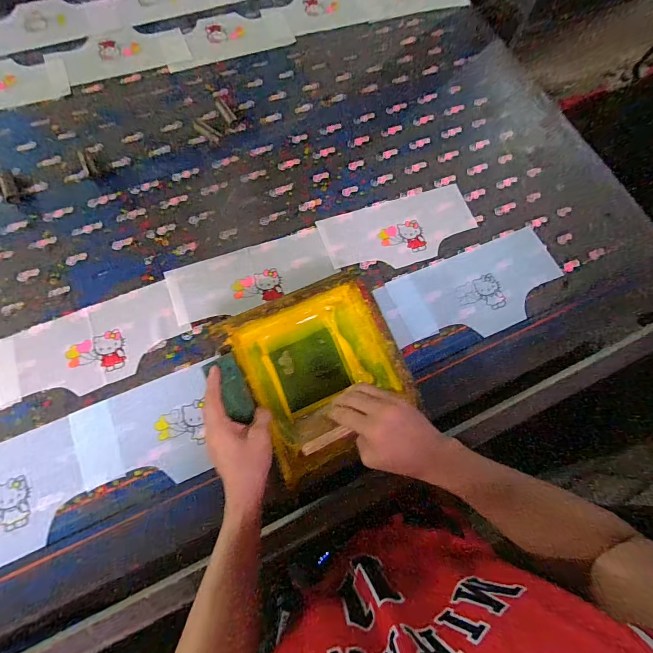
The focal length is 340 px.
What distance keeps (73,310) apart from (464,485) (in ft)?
2.038

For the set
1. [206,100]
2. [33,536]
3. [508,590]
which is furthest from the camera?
[206,100]

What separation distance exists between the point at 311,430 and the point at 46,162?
69.4 centimetres

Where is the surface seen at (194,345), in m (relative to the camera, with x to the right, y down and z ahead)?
(-0.209, 0.030, 0.537)

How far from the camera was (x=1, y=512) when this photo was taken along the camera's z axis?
1.486ft

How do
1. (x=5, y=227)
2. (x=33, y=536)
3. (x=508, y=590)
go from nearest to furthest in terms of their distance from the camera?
(x=508, y=590), (x=33, y=536), (x=5, y=227)

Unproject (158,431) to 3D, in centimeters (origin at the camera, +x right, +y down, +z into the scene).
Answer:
(-24.7, 15.5, 49.7)

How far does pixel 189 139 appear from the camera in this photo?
0.665 metres

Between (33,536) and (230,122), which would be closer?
(33,536)

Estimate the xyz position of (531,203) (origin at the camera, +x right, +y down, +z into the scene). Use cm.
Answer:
(39.2, -23.5, 64.6)

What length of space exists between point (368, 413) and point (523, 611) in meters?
0.198

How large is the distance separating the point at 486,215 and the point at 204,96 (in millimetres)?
619

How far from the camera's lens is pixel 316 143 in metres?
0.677

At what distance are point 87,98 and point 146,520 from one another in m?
0.806

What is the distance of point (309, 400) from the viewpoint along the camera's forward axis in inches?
19.51

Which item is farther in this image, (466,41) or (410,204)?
(466,41)

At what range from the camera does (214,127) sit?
0.675m

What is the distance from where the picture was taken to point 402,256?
0.605 metres

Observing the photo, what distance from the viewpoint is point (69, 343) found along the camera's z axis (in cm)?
52.8

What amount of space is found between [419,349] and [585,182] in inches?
19.40

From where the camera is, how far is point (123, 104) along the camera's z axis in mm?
693

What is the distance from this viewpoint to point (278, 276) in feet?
1.902

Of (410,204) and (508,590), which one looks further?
(410,204)
